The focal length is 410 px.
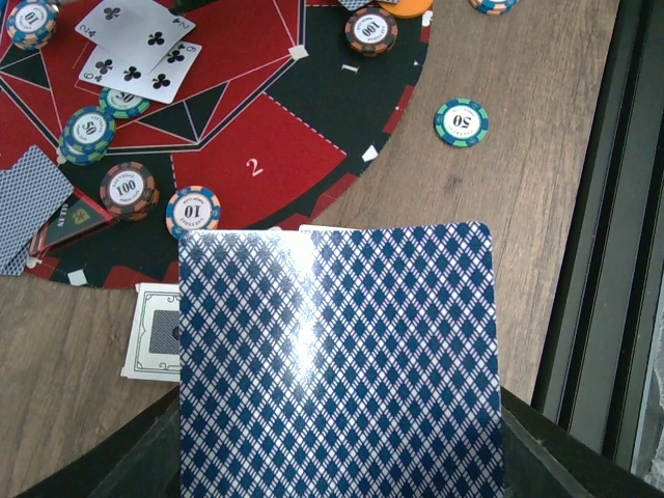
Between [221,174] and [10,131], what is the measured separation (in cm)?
18.9

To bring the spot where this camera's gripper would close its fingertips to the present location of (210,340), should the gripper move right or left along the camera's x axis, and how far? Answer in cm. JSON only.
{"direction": "left", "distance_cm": 2.3}

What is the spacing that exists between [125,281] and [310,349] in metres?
0.273

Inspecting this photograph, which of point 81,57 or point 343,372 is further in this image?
point 81,57

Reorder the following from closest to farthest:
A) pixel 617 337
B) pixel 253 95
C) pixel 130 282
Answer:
pixel 617 337 < pixel 130 282 < pixel 253 95

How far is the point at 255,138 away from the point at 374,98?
9.8cm

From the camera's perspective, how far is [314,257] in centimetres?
7.5

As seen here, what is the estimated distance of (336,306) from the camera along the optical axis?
0.074 m

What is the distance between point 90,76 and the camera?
0.329 m

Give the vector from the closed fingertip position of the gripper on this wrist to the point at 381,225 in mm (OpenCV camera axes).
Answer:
(32, -54, 203)

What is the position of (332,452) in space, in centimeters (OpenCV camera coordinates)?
(-0.1, 3.5, 7.1)

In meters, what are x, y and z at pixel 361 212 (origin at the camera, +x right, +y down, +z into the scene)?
(0.019, -0.030, 0.301)

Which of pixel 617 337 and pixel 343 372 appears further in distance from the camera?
pixel 617 337

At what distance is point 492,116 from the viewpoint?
310mm

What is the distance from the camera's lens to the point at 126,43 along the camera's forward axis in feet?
1.101

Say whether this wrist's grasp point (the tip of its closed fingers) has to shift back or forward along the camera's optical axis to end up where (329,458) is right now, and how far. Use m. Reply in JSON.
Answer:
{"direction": "back", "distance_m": 0.024}

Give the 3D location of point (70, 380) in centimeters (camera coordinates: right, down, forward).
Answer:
(-19.2, 9.2, 29.0)

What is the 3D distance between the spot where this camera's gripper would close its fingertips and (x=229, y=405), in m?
0.031

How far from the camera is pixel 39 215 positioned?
30.4cm

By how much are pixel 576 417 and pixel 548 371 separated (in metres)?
0.032

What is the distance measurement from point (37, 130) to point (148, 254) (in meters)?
0.151

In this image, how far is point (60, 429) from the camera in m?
0.283

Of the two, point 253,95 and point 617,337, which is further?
point 253,95

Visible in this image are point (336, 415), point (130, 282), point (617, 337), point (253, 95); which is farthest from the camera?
point (253, 95)

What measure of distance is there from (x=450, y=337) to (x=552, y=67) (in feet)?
1.070

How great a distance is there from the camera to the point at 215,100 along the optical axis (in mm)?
326

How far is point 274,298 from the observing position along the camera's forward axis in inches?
2.93
